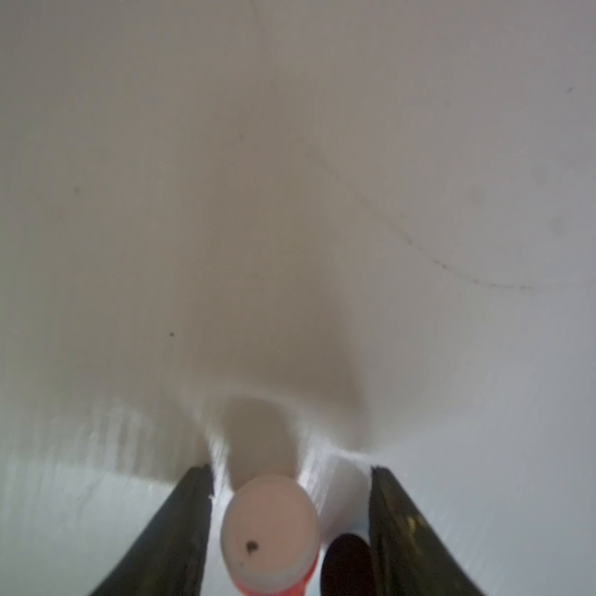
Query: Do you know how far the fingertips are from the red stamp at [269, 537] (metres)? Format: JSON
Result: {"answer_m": 0.014}
